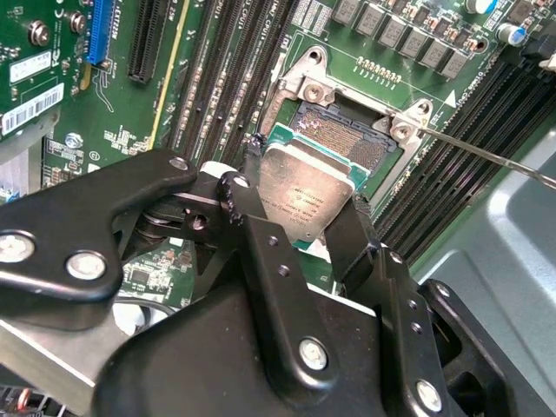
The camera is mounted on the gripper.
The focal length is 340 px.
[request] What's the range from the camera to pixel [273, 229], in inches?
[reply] 3.6
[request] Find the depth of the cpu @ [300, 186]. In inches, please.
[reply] 5.1
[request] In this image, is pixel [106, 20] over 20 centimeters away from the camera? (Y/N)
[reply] N.
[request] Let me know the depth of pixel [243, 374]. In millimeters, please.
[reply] 60
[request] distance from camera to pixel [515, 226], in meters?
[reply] 0.171
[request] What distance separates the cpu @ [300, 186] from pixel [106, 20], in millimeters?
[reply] 102
